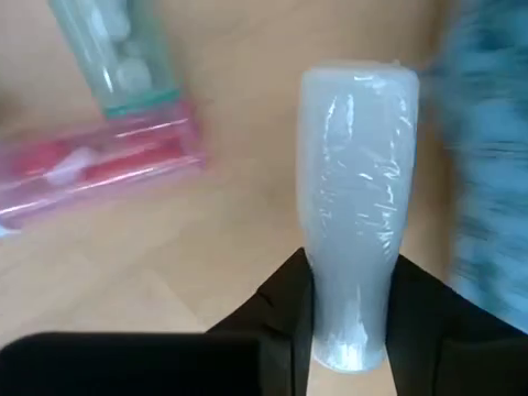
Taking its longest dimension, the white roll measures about 0.073 m.
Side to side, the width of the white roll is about 0.025 m.
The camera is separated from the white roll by 0.079 m.
